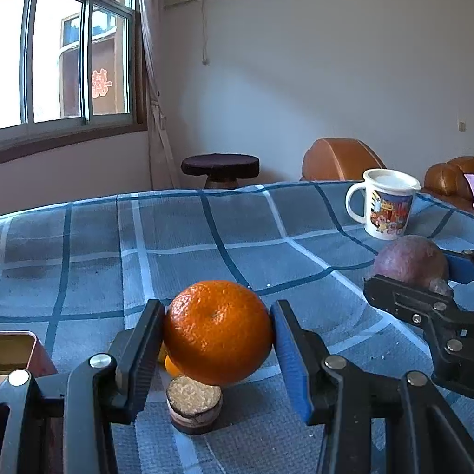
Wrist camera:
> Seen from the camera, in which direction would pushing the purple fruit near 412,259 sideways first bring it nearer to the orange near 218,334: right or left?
Left.
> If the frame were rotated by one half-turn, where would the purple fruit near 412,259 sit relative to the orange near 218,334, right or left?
Left.
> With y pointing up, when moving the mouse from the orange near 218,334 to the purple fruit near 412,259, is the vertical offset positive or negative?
Positive.
